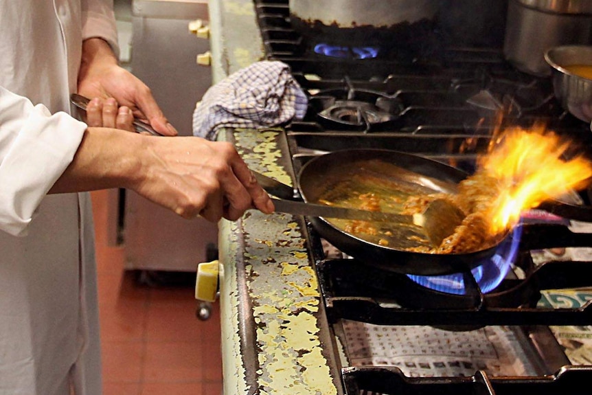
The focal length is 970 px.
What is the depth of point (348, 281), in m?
1.195
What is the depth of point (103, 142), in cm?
114.5
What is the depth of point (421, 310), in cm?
113.0
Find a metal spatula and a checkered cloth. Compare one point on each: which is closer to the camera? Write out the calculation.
Metal spatula: at (428, 219), depth ≈ 126.9 cm
Checkered cloth: at (251, 100), depth ≈ 145.1 cm
Comparison: 126.9 < 145.1
Closer: metal spatula
